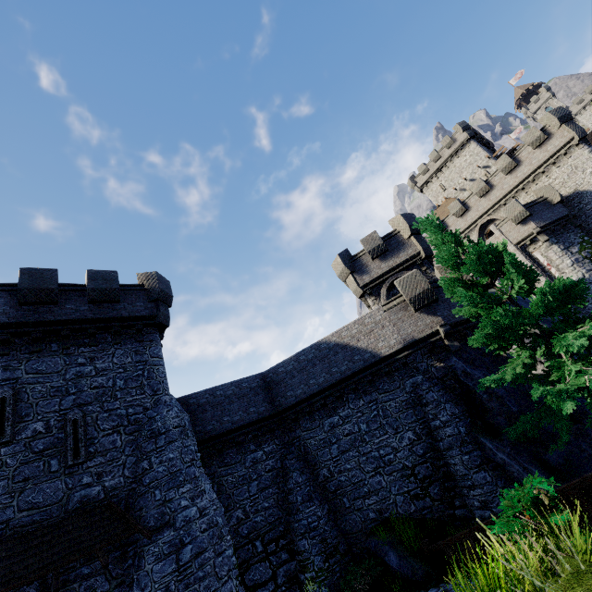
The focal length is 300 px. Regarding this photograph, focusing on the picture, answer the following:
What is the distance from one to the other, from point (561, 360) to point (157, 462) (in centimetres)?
1489

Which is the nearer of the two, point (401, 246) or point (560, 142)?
point (401, 246)

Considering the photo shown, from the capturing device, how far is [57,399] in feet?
39.9

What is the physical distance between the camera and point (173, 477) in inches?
475

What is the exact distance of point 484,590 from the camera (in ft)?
14.1

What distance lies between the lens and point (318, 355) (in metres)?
17.2

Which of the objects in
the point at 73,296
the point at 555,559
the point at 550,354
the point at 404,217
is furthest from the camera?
the point at 404,217

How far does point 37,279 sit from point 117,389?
6231 mm

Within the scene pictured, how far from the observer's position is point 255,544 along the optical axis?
14.1m

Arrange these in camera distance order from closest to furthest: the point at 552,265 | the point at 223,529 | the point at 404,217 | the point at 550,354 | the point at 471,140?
the point at 550,354, the point at 223,529, the point at 404,217, the point at 552,265, the point at 471,140

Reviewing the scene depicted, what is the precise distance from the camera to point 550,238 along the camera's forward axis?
2595cm

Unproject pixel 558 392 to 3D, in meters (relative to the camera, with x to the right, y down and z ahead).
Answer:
(6.81, 2.51, 7.68)

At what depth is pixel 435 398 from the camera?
14.1m

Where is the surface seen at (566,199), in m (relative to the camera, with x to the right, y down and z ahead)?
(25.47, -9.10, 27.86)

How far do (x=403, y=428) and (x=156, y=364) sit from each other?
12787mm

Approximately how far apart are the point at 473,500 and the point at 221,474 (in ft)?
37.8

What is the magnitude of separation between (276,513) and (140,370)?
32.6 ft

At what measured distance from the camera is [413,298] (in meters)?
15.3

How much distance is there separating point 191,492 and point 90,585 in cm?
374

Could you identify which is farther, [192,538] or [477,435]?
[477,435]

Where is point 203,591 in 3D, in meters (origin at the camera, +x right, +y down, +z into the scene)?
(-3.18, 10.12, 10.14)

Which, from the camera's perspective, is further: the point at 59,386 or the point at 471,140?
the point at 471,140

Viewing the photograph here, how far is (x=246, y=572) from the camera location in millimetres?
13484
